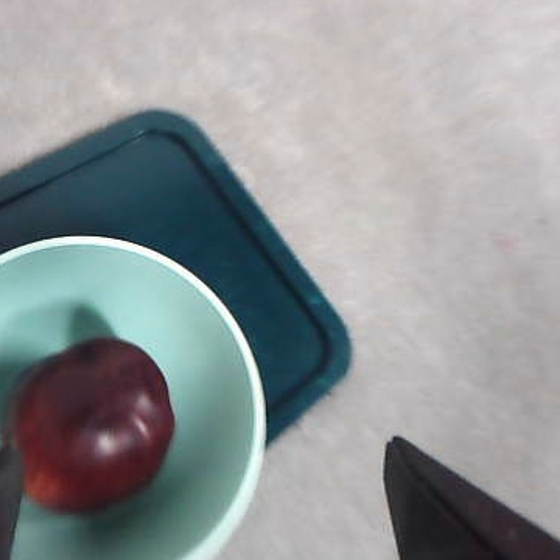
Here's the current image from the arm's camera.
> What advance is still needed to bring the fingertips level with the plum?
about 9.5 cm
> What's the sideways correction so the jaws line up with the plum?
left 3.8 cm
